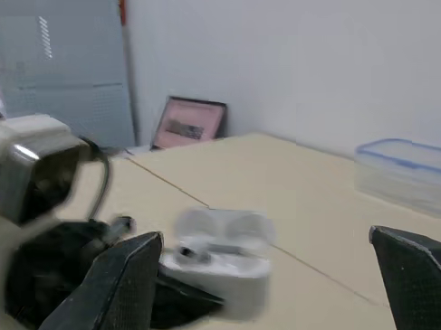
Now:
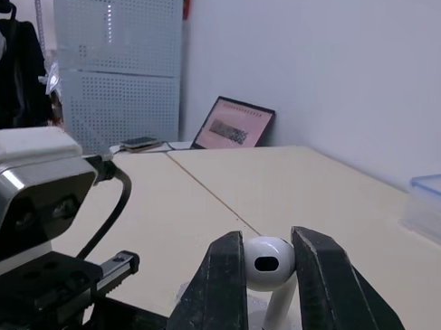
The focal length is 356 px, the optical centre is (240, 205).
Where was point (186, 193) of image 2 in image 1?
[153, 191]
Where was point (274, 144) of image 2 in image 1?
[230, 134]
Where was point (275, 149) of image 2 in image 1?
[232, 139]
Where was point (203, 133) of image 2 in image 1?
[159, 135]
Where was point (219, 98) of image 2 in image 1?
[170, 98]
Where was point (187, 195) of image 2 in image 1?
[155, 193]
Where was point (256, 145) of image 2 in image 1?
[213, 138]
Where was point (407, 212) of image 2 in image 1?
[358, 178]
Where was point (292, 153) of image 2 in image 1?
[247, 141]
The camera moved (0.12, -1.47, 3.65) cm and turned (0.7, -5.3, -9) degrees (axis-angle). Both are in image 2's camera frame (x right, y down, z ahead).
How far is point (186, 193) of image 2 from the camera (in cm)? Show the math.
Match in image 1: (153, 191)
Lens distortion: small
Corrected for the turn = (153, 191) rotated by (-0.7, 5.3, 9) degrees = (190, 185)
Parallax in y = 185 − 193 = -8 px, too small to triangulate
Depth ≈ 59.1 cm
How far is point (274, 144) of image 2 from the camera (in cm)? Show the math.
Match in image 1: (230, 134)
Lens distortion: small
Corrected for the turn = (230, 134) rotated by (-0.7, 5.3, 9) degrees = (274, 140)
Parallax in y = 140 − 144 = -4 px, too small to triangulate
Depth ≈ 105.6 cm
